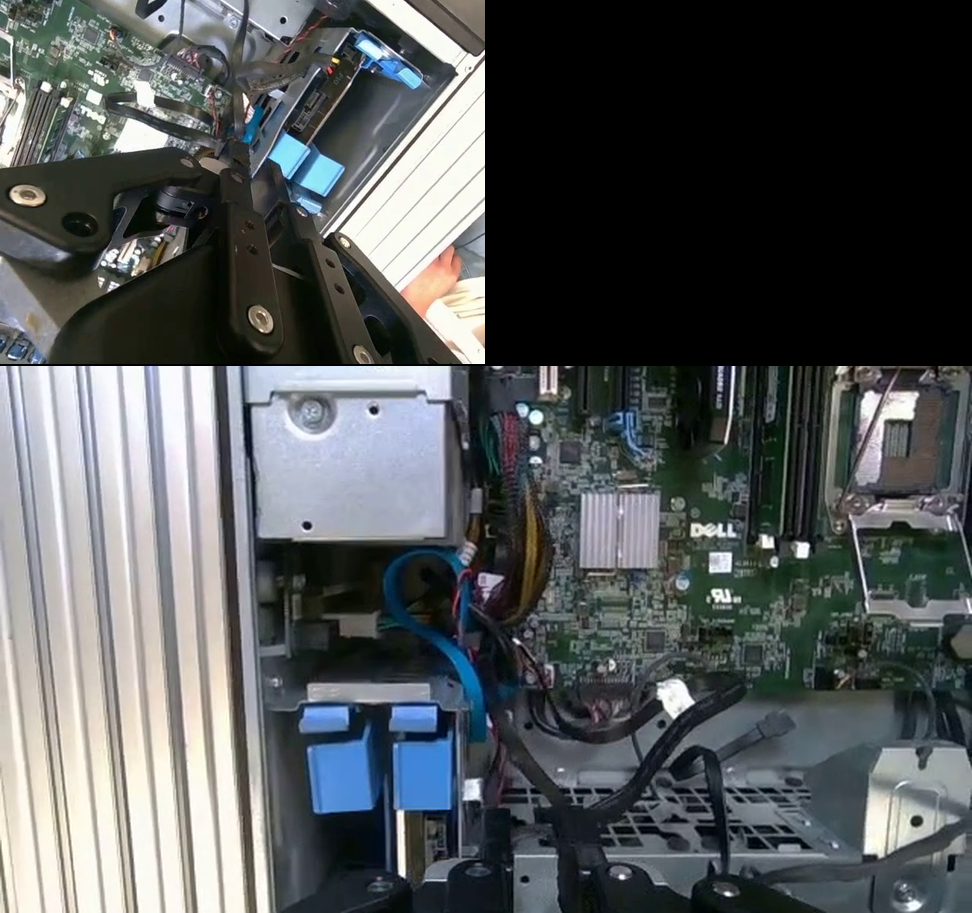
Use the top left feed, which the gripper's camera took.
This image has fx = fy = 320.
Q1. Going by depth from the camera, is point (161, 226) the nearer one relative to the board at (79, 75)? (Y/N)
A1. Y.

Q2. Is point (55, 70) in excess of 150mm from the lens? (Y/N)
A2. Y.

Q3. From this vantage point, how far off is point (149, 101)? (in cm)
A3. 22.4cm.

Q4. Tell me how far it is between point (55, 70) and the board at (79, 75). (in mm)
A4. 23mm.

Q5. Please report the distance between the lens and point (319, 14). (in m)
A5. 0.229m.

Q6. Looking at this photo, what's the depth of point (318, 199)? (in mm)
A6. 229mm.

